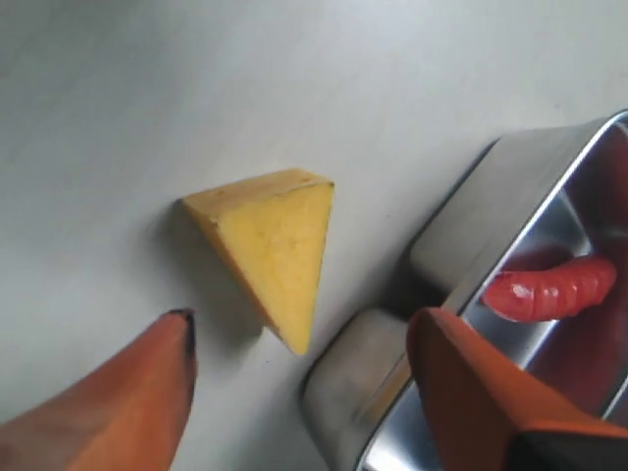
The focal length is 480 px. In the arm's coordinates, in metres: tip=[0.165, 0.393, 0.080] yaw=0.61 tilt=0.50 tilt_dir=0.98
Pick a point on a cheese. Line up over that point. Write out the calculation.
Cheese: pixel (265, 223)
Spot straight below the gripper: (235, 278)
Error right in the image ~ 0.009 m
Error up in the image ~ 0.020 m
Image right, in the arm's axes = (cos(yaw), sin(yaw)) = (cos(0.61), sin(0.61)) = (0.820, 0.573)
Image up, in the arm's axes = (-sin(yaw), cos(yaw)) = (-0.573, 0.820)
Move = error right * image right + error up * image up = 0.009 * (0.820, 0.573) + 0.020 * (-0.573, 0.820) = (-0.004, 0.022) m
Goal = tip + move = (0.165, 0.393) + (-0.004, 0.022) = (0.161, 0.415) m
Length of the move = sqrt((-0.004)**2 + 0.022**2) = 0.022 m
Lined up before moving (within 0.02 m)? 0.022 >= 0.02, so no
